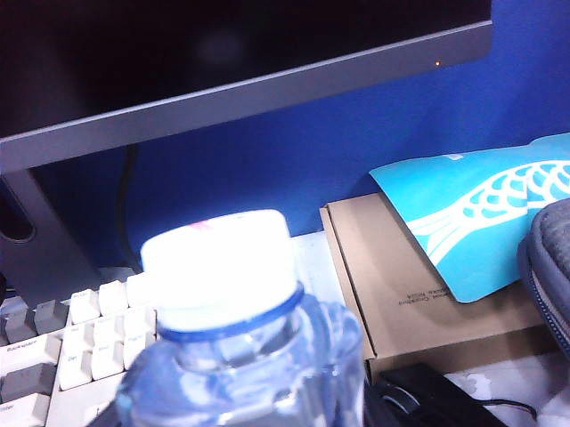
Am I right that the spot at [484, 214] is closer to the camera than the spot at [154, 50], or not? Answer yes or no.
No.
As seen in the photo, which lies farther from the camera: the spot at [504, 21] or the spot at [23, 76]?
The spot at [504, 21].
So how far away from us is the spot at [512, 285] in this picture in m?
Around 0.262 m.
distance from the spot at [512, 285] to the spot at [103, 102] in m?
Around 0.258 m.
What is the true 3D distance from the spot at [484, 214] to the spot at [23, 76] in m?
Around 0.256 m.
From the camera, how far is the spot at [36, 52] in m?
Around 0.164 m.
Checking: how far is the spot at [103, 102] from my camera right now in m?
Around 0.179 m.
